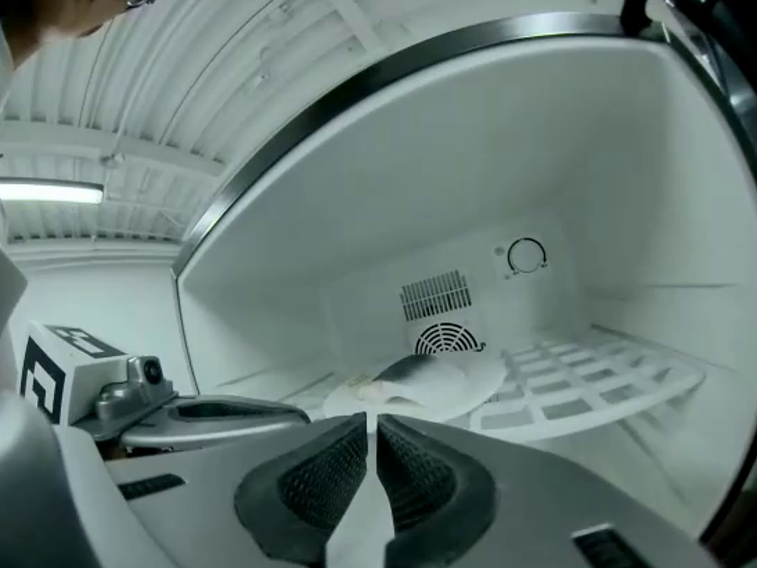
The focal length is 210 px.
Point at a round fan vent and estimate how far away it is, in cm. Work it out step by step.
Location: (449, 342)
Edges: (419, 339), (474, 335)
Span in the image = √((474 - 419)² + (339 - 335)²) = 55 px
Physical span ≈ 7.4 cm
Depth = focal length · physical span / span in the image = 210 · 7.4 / 55 = 28.3 cm
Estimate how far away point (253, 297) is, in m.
0.241
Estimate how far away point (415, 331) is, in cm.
28.7
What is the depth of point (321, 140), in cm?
8.6
